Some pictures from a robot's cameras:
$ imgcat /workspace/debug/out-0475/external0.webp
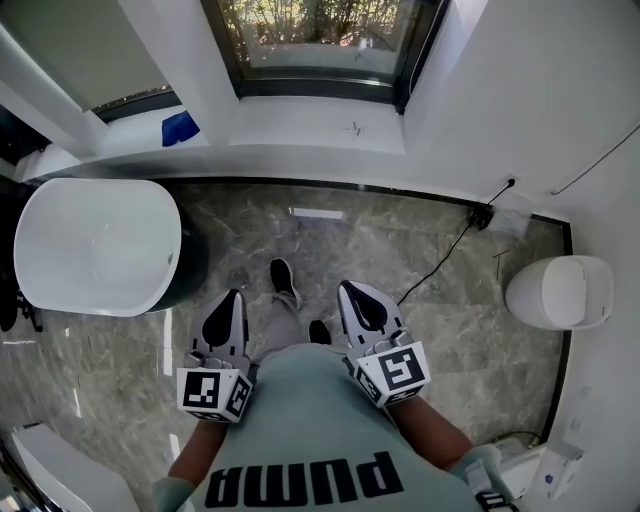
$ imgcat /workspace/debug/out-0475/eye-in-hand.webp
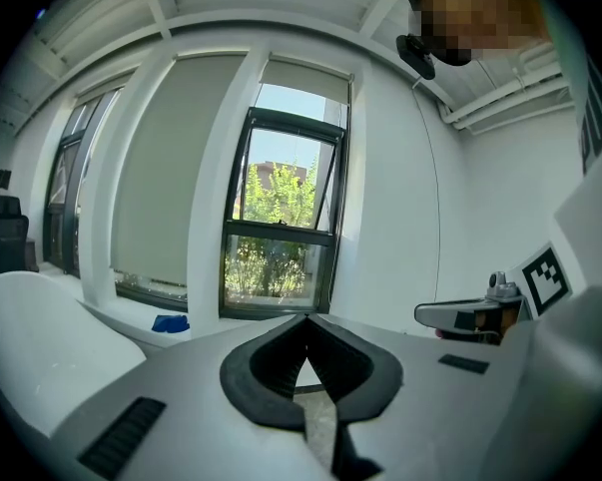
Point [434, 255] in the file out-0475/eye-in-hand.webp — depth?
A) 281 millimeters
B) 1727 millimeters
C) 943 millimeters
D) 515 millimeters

C

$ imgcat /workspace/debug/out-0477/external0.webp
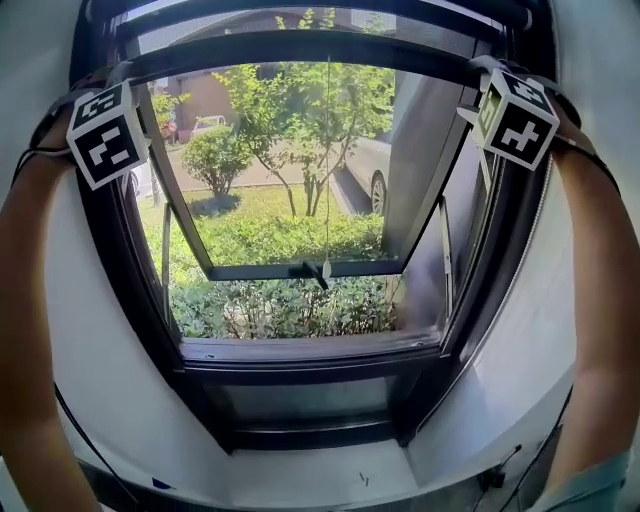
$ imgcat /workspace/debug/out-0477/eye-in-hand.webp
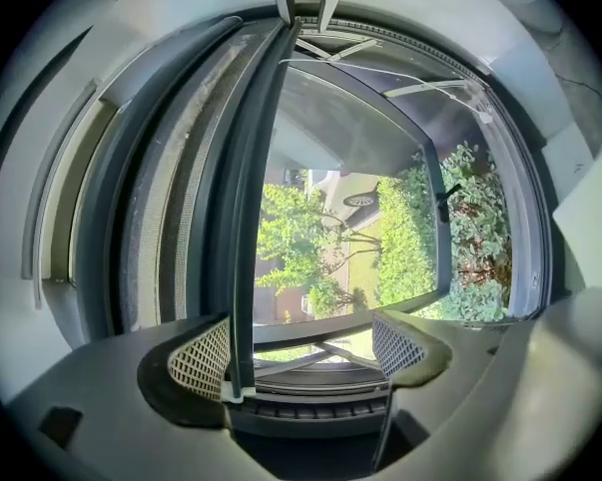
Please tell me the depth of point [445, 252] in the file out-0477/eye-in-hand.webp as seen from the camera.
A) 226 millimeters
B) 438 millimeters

B

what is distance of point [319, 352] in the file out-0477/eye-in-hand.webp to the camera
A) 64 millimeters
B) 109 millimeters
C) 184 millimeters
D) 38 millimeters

C

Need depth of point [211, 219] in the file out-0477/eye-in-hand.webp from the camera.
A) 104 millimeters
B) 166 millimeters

A

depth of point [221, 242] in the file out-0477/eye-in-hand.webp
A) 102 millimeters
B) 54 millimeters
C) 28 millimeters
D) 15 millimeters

A

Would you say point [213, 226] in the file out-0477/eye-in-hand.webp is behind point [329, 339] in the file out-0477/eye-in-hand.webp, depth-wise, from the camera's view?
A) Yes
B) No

B

